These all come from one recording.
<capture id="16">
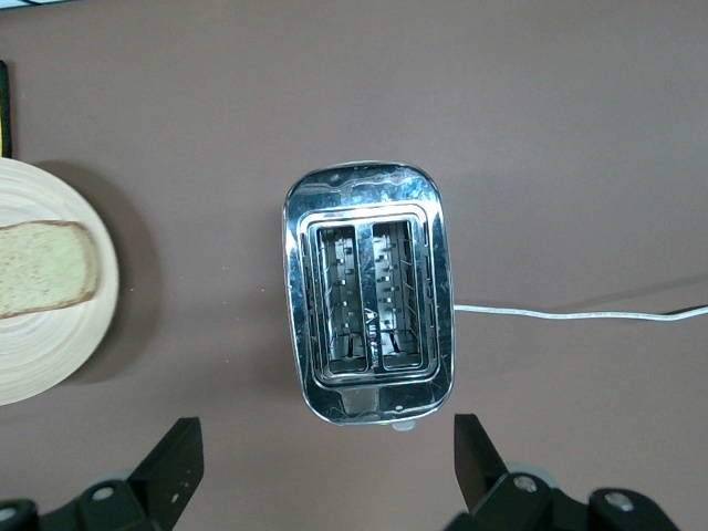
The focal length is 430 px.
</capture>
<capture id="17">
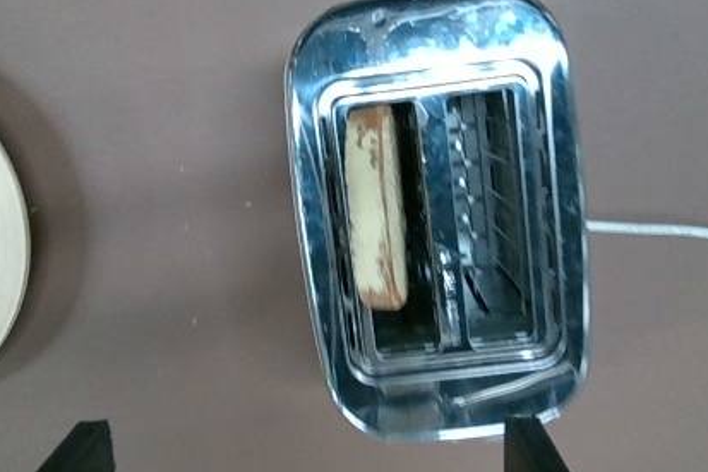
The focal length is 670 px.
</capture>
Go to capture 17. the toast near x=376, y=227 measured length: 10.3 centimetres
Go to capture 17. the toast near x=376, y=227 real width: 2.7 centimetres
